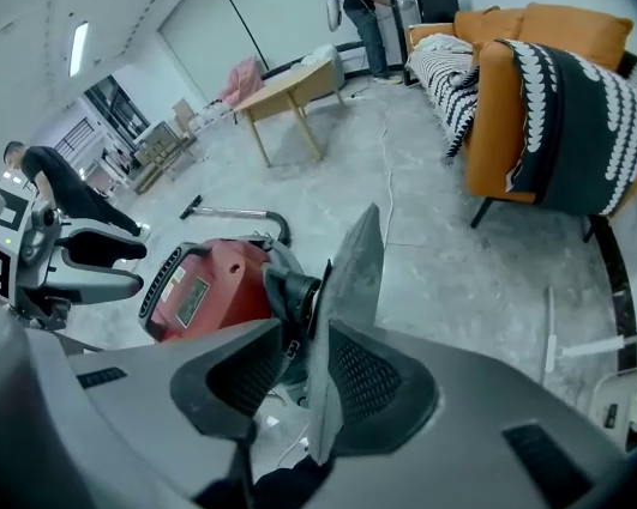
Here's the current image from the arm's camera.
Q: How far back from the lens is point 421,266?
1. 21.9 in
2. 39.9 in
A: 1.
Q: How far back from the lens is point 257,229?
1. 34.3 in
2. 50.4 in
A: 1.
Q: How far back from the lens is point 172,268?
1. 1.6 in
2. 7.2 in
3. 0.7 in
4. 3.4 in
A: 2.
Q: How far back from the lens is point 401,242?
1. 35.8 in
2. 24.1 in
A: 2.
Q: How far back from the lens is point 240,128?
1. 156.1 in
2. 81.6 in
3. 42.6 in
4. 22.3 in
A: 2.
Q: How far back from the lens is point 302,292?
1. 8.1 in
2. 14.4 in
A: 1.
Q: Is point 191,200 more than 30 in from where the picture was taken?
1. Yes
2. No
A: 1.
